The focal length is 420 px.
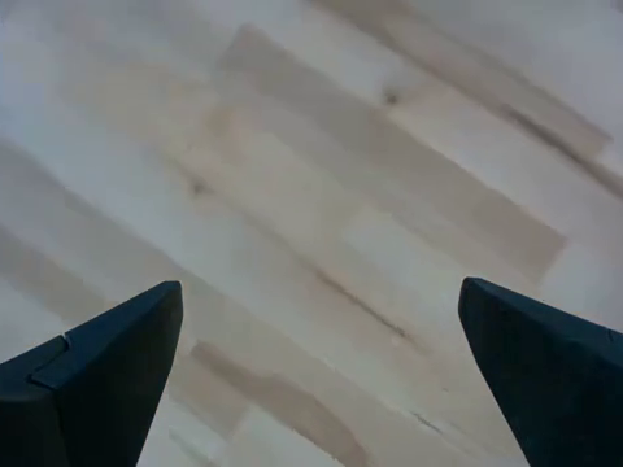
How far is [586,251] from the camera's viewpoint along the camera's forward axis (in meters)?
0.240

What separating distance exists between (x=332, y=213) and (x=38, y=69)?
19.3 cm

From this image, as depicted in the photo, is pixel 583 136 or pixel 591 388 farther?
pixel 583 136

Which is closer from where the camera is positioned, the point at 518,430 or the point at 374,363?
the point at 518,430

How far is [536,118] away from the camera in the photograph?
0.237m

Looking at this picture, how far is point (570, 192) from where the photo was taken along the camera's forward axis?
239 millimetres

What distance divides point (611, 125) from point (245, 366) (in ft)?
0.801

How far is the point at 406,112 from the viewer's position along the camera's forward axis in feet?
0.782

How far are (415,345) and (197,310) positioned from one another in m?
0.127

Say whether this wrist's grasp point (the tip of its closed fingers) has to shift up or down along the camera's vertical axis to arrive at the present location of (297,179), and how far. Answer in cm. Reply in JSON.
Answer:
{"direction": "up", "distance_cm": 4.9}

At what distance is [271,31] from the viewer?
0.779 feet

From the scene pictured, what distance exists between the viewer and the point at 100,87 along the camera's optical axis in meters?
0.240

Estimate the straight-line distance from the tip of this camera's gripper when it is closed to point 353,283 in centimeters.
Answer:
13.5

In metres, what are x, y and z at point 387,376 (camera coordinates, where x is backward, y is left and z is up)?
(-0.245, -0.043, -0.082)

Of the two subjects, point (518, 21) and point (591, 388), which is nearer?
point (591, 388)

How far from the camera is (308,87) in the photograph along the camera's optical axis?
23.8cm

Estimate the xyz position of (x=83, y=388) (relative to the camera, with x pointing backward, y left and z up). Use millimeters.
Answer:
(-62, 34, -23)

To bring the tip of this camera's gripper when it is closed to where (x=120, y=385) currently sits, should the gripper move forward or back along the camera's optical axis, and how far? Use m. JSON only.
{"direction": "back", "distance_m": 0.037}

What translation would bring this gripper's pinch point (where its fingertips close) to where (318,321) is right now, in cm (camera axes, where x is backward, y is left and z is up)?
(-13.5, 0.1, -3.2)

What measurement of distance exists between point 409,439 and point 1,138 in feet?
0.981

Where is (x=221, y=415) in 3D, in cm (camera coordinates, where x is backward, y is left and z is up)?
(-24.8, 5.4, -10.8)

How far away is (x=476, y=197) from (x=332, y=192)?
0.080 metres

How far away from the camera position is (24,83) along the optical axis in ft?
0.790

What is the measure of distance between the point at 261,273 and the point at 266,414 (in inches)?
3.29

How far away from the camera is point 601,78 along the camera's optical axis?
236 mm
